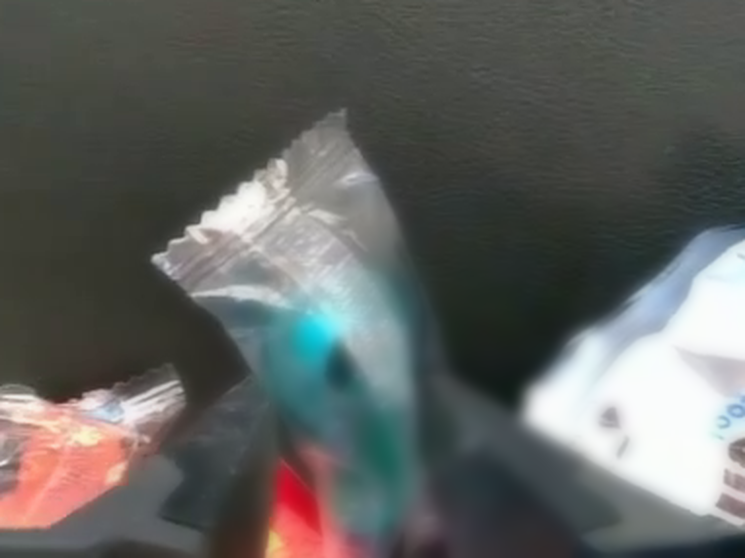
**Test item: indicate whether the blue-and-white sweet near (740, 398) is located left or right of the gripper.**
right

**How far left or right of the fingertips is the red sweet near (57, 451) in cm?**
5.3 left

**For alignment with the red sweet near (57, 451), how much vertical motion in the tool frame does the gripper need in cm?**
0.7 down

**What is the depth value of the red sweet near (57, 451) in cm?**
10.9

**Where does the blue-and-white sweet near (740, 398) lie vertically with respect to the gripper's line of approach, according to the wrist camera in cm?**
1.6 up

